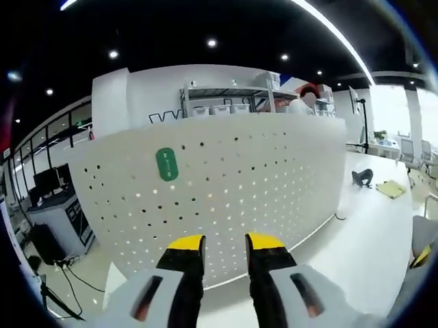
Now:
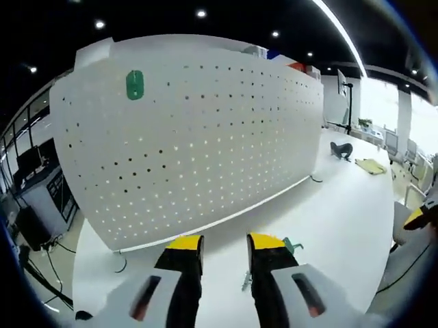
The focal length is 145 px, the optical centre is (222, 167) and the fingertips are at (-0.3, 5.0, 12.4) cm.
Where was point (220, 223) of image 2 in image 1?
[243, 277]
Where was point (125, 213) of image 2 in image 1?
[153, 257]
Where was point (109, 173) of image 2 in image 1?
[136, 220]
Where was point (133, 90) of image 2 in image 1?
[166, 170]
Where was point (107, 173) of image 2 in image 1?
[134, 219]
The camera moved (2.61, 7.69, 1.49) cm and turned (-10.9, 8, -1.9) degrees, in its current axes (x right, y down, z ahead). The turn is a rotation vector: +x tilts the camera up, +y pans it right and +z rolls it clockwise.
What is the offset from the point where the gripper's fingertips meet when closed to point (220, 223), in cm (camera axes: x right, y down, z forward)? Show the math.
In image 1: (243, 277)
Lens distortion: too large to triangulate
Estimated depth ≈ 33.5 cm
Right of the camera ≈ -0.5 cm
Down from the camera ≈ 13.8 cm
From the fingertips = (right, down, depth) - fingertips = (-0.5, 13.8, 33.5) - (-0.3, 5.0, 12.4) = (-0.2, 8.8, 21.1) cm
Between the fingers? no
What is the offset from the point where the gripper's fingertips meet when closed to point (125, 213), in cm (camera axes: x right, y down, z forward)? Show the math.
In image 1: (153, 257)
Lens distortion: too large to triangulate
Estimated depth ≈ 21.5 cm
Right of the camera ≈ -18.0 cm
Down from the camera ≈ 8.6 cm
From the fingertips = (right, down, depth) - fingertips = (-18.0, 8.6, 21.5) - (-0.3, 5.0, 12.4) = (-17.7, 3.6, 9.1) cm
Between the fingers? no
